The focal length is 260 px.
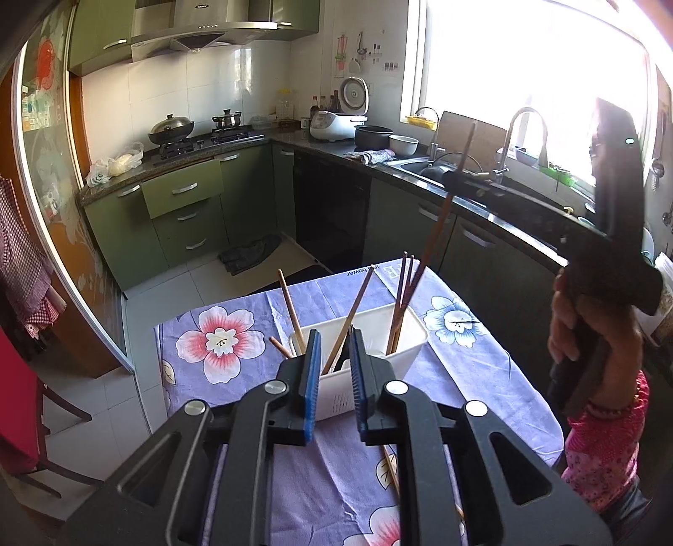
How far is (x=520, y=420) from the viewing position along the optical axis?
1.002 feet

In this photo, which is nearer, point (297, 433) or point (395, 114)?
point (297, 433)

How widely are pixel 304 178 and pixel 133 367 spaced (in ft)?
4.670

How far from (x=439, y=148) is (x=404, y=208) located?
0.530 metres

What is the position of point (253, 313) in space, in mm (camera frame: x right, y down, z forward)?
(-155, 74, 480)

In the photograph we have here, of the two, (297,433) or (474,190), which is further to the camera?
(474,190)

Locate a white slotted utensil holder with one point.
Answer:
[370,336]

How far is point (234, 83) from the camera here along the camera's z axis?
4.956 feet

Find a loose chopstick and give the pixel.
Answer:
(389, 466)

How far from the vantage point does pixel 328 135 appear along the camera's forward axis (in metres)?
1.296

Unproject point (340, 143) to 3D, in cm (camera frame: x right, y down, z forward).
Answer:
(3.2, -73.0, 130.0)

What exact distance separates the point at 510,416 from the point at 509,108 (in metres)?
1.374

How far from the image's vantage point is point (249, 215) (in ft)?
5.599

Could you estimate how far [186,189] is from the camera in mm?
1205

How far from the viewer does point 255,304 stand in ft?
1.636

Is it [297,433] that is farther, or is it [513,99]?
[513,99]

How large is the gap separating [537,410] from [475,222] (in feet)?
1.926

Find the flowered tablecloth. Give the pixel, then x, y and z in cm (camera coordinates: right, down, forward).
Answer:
(219, 340), at (-20.8, 11.9, 42.7)

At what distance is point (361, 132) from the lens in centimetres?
117.2

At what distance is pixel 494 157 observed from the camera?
3.201 ft
